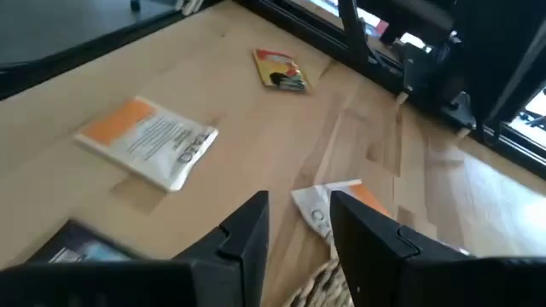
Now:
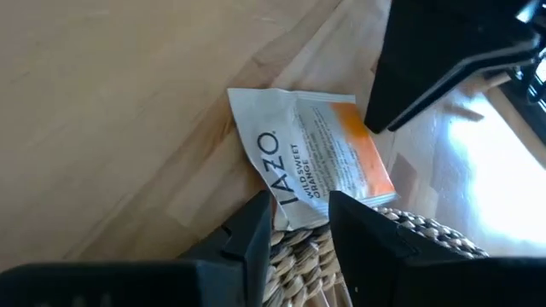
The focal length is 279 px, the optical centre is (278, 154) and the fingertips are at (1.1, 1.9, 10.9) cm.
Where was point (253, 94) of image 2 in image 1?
[303, 191]
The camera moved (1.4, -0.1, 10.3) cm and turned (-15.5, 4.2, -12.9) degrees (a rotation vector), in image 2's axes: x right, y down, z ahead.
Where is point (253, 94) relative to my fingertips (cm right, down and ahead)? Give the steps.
Match in image 1: (303, 191)
Lens distortion: small
Without the rotation = (303, 191) rotated by (15.5, -4.2, 12.9) degrees = (282, 118)
Disparity in x = 282 − 253 = 29 px
Pixels from centre = 282 − 278 = 4 px
Depth = (focal length × move right − pixels from centre × move ahead) / disparity = (279 × 1.4 − 4 × 10.3) / 29 = (390.6 − 41.2) / 29 = 349.4 / 29 = 12.0 cm
Right of the camera = (x − centre x) × depth / focal length = (253 − 278) × 12.0 / 279 = -1.1 cm
Down from the camera = (y − centre y) × depth / focal length = (94 − 154) × 12.0 / 279 = -2.6 cm
Offset = (right, down, depth) − fingertips = (-1.1, -2.6, 12.0) − (1.1, 1.9, 10.9) = (-2.2, -4.5, 1.1) cm
Is that point where the fingertips would close? no
